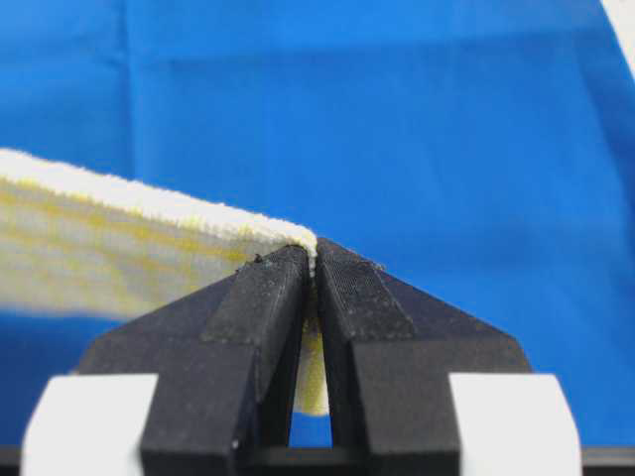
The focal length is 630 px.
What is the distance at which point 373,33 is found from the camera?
36.2cm

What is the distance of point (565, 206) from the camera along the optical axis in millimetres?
339

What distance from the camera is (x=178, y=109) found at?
1.085 feet

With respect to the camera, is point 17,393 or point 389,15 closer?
point 17,393

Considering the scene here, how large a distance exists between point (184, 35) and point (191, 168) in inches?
3.24

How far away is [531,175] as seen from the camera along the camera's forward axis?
343 millimetres

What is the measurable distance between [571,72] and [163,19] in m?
0.23

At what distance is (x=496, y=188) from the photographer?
13.42 inches

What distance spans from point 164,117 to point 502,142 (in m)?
0.18

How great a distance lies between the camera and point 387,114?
1.128ft

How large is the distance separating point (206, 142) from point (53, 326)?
0.12 metres

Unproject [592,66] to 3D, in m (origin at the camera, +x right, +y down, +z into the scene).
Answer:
(0.166, -0.097, 0.363)

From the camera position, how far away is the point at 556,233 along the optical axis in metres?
0.34

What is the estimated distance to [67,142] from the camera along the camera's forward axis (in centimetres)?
32.1

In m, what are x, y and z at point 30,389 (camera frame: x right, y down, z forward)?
(-0.120, 0.067, 0.273)

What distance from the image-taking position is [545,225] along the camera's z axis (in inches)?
13.23

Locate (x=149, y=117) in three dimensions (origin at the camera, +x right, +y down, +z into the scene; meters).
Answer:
(-0.082, -0.061, 0.328)

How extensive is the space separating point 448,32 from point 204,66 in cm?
14.5

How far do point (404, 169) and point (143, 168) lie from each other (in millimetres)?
136
